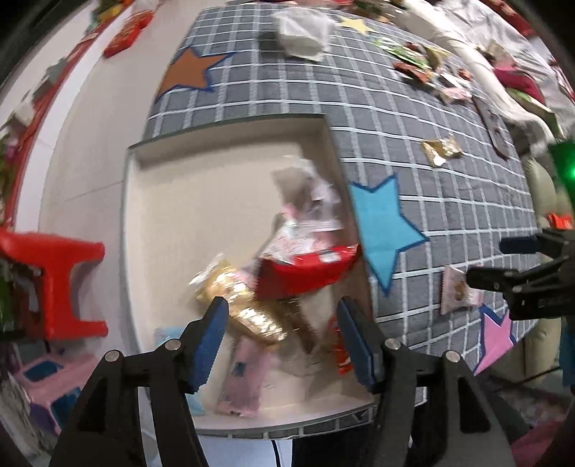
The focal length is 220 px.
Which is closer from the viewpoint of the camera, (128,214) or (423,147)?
(128,214)

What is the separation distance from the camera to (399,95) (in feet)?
0.80

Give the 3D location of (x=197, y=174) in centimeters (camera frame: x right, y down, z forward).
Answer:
(-8.5, -7.1, 20.4)

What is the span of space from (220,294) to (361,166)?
19.0cm

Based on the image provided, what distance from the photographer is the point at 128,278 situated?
0.523 ft

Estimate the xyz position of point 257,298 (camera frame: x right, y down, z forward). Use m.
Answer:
(-0.020, 0.042, 0.170)

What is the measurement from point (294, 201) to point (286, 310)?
9.4 cm

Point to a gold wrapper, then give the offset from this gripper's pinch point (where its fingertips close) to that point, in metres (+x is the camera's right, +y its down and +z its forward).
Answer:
[244, 305], offset (-0.029, 0.013, 0.036)

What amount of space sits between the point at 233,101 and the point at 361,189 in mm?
182

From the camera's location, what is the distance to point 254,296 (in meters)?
0.17

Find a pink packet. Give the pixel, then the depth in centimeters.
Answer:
[244,374], 16.9 centimeters

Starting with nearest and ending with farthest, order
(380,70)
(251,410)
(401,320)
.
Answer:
(251,410) < (401,320) < (380,70)

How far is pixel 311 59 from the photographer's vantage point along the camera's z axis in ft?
0.79

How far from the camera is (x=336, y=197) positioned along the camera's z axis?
0.612ft

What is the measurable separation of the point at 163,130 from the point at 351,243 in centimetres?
24.0

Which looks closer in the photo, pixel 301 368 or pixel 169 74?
pixel 301 368

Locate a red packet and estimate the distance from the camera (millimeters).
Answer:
(306, 273), 150 millimeters

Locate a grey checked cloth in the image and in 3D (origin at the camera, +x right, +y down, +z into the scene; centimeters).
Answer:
(413, 151), at (16.8, -11.9, 23.0)

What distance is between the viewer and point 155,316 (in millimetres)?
180

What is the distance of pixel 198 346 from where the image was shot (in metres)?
0.07

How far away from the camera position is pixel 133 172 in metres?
0.18

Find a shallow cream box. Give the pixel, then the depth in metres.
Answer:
(201,187), 0.202 metres
